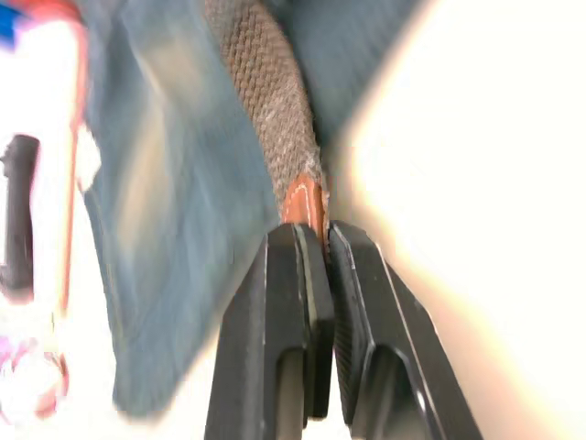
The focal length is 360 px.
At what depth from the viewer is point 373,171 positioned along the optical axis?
11.2 cm

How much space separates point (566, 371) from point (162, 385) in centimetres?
17.4

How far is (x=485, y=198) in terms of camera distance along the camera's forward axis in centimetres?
8.9

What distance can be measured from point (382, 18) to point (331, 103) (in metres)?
0.029

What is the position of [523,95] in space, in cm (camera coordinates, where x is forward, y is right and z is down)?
(8.6, 5.5, -2.9)

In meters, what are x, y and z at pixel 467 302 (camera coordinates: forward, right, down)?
(0.089, 0.044, 0.021)

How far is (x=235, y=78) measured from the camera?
124 mm

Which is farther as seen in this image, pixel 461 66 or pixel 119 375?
pixel 119 375

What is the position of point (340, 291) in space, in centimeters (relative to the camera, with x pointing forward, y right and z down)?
(7.0, 0.9, 1.4)

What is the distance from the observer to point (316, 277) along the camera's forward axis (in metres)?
0.067

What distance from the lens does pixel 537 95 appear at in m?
0.083

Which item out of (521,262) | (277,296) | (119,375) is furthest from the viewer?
(119,375)

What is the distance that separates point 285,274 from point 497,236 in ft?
0.181

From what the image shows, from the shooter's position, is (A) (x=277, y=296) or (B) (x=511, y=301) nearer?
(A) (x=277, y=296)

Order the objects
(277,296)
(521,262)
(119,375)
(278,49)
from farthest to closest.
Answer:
(119,375)
(278,49)
(521,262)
(277,296)

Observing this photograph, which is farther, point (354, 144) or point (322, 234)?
point (354, 144)

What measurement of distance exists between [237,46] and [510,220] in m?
0.098

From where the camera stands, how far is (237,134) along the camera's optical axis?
0.433 ft

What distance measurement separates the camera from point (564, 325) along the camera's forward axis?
7.5 centimetres

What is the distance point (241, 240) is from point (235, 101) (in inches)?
2.05

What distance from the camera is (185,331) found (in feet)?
0.515

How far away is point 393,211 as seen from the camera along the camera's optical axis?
10.7 cm

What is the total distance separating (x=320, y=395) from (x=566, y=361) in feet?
0.171
